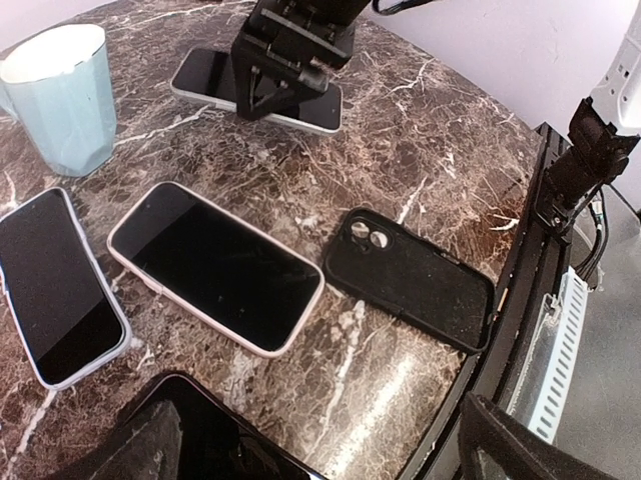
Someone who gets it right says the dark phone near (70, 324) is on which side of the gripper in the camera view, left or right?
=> left
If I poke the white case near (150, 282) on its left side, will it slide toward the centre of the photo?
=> yes
